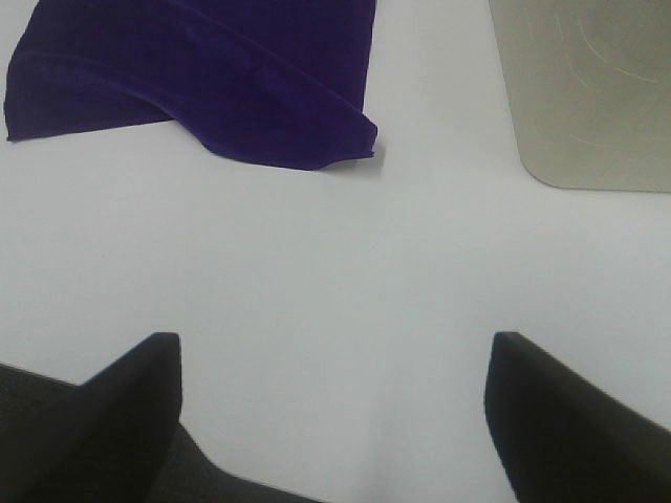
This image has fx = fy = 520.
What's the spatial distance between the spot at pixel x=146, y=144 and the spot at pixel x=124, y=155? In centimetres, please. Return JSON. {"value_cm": 1.9}
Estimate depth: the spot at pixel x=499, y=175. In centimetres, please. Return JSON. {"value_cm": 43.2}
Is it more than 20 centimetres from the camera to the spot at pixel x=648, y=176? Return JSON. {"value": true}
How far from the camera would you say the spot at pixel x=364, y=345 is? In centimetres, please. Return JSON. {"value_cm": 35.5}
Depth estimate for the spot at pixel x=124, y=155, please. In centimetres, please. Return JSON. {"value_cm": 41.7}
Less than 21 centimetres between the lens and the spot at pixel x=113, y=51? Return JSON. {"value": false}
